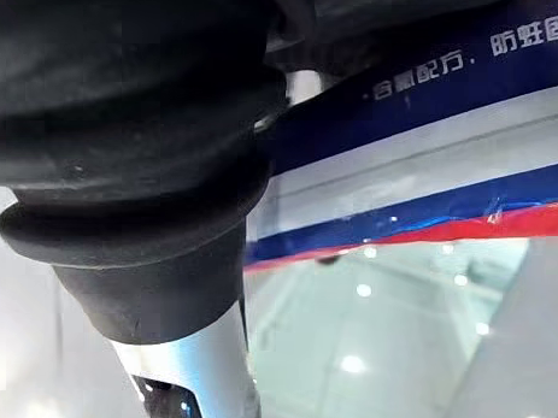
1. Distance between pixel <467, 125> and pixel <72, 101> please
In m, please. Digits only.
0.069
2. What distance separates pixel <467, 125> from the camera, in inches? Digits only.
2.9
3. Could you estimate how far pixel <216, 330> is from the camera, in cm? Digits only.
7.9
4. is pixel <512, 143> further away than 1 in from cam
Yes.
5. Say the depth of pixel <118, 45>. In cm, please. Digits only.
4.3
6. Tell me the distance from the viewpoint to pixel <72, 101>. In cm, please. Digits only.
4.6
